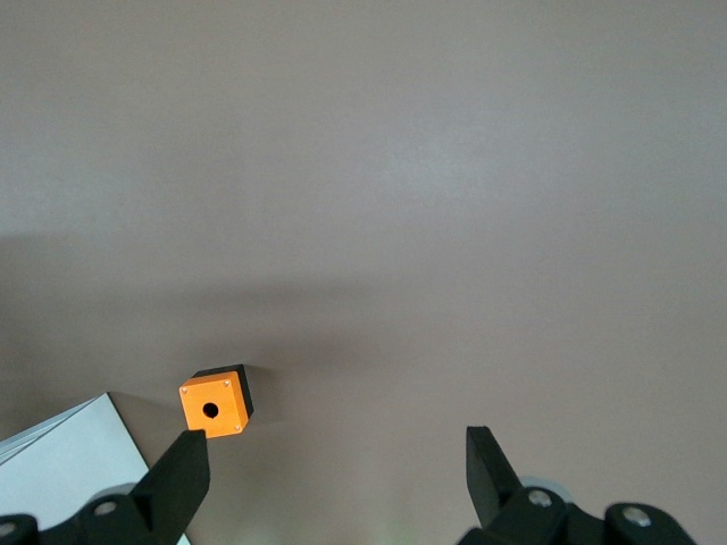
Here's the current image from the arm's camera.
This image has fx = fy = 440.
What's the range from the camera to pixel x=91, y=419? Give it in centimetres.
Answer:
60.2cm
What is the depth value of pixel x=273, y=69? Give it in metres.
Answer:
0.591m
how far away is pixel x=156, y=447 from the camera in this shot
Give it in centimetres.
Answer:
66.8cm
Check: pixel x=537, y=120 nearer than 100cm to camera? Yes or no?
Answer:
yes
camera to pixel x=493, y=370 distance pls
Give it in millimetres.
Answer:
642mm
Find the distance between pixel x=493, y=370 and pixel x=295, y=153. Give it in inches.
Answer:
16.5in
